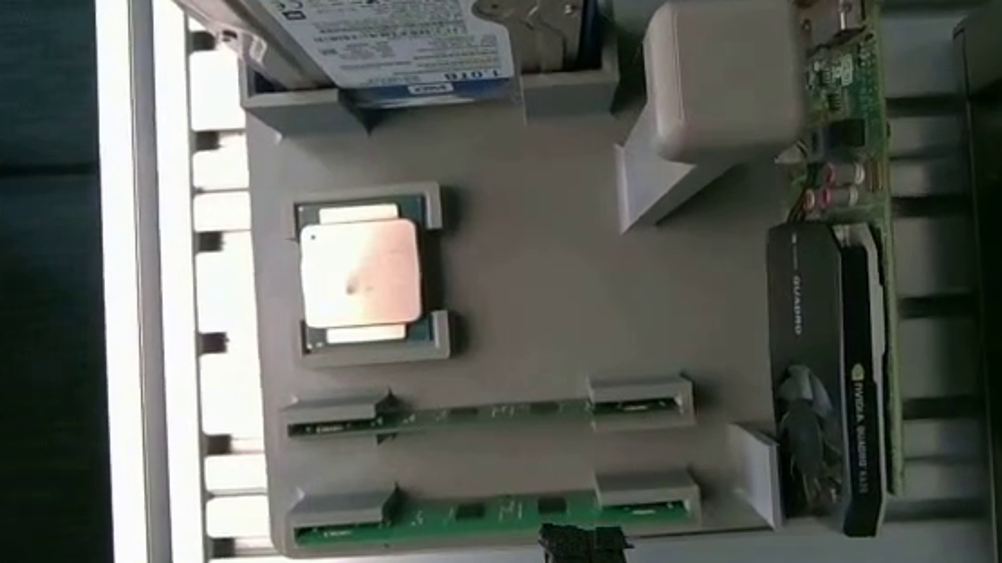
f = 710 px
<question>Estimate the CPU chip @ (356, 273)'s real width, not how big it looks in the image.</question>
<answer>43 mm wide.</answer>
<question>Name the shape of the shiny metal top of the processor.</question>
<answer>Square with rounded corners</answer>
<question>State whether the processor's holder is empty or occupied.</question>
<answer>Occupied</answer>
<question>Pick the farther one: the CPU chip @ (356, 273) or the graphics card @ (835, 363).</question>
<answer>The CPU chip, it's more distant.</answer>
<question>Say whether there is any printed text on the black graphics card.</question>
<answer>Yes, there is.</answer>
